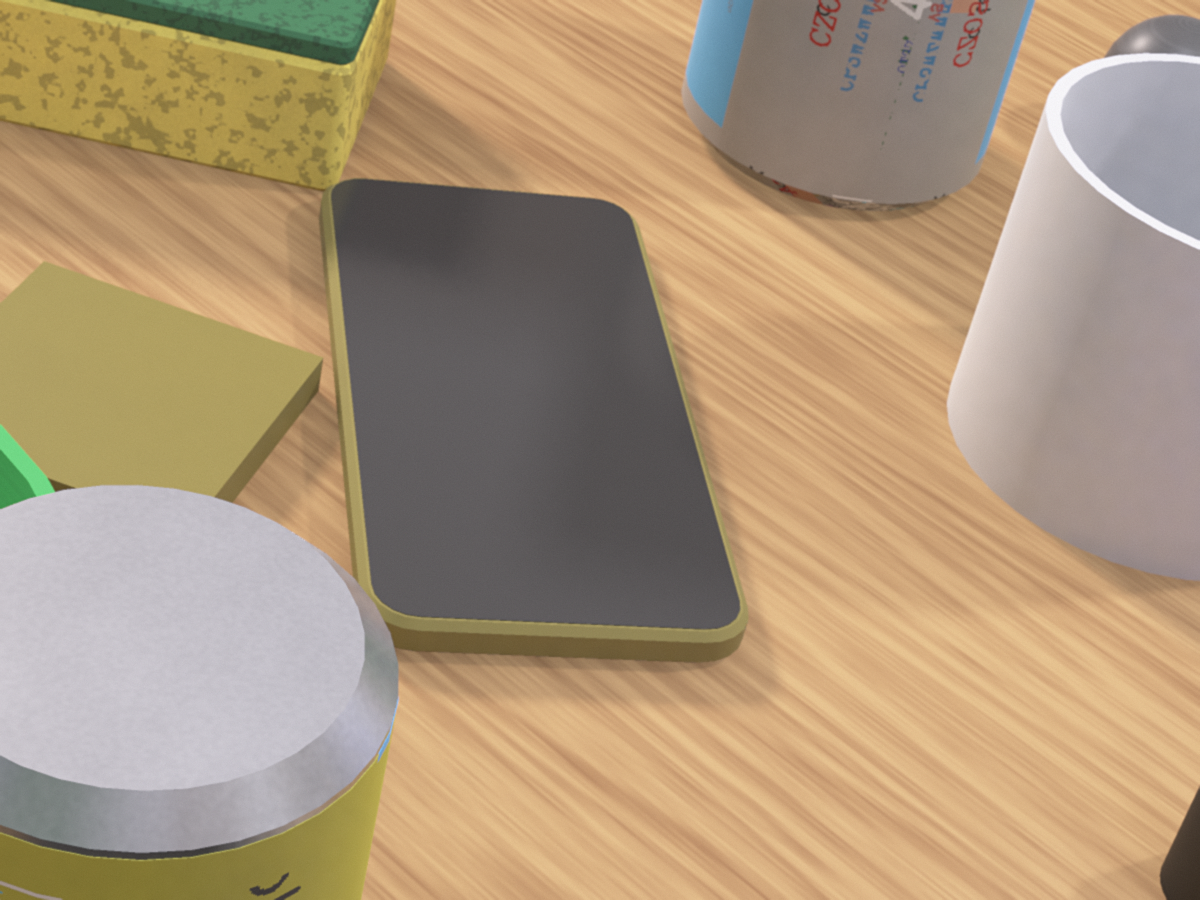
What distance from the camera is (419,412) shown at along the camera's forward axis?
0.489 meters

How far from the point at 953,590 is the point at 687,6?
0.248 m

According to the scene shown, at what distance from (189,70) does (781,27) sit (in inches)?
5.54

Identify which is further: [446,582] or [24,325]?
[24,325]

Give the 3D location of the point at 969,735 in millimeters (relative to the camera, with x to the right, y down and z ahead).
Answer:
(70, 54, 455)

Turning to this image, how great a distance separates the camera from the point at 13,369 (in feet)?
1.558

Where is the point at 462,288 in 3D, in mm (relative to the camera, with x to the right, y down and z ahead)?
(-30, -35, 528)

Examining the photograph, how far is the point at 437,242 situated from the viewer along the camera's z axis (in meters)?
0.541

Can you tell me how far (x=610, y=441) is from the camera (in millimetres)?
494

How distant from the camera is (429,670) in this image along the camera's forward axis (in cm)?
44.1

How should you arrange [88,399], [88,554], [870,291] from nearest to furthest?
[88,554] → [88,399] → [870,291]

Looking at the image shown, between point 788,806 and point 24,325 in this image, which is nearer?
point 788,806

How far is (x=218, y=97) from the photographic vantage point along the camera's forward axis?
55.1cm

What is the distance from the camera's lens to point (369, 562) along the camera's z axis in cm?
44.9

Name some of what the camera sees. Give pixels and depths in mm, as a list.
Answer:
- phone (519, 429): 491 mm

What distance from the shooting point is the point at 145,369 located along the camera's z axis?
0.483 m

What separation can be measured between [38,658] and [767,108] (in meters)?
0.382

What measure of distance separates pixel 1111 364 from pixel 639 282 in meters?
0.113
